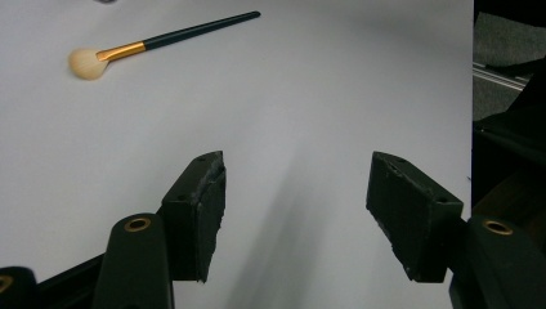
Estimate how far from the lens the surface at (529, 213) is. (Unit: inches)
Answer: Roughly 10.5 inches.
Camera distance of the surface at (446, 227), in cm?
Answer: Roughly 7.0 centimeters.
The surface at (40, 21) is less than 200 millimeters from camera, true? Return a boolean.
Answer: False
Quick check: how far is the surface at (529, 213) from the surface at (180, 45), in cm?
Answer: Roughly 36.0 centimeters.
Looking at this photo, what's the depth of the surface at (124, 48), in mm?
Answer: Roughly 216 millimeters.
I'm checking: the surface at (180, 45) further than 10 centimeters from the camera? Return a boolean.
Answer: True
